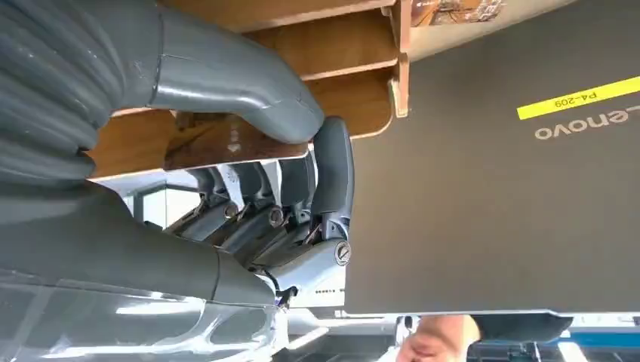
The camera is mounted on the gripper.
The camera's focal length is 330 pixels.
* **the point at 173,178 depth:** 10.4 ft
* **the point at 468,17 depth:** 0.9 ft
* **the point at 497,14 depth:** 0.9 ft
